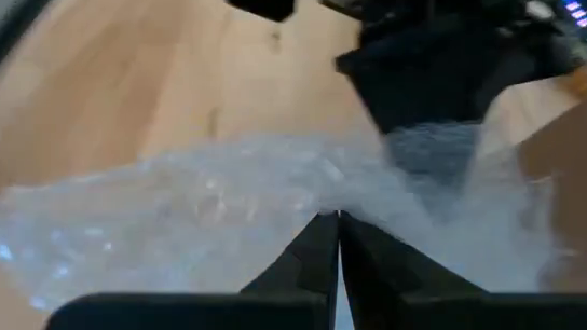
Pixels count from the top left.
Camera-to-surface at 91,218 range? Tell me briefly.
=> Somewhere near 203 mm.
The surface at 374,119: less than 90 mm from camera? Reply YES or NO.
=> NO.
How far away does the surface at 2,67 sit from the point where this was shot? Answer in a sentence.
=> It's 235 mm away.
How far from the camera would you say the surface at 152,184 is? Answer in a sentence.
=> It's about 226 mm away.
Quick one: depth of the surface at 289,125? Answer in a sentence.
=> That's 292 mm.
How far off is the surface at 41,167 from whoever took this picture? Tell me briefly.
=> 209 mm.
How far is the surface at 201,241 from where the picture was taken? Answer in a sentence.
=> That's 217 mm.
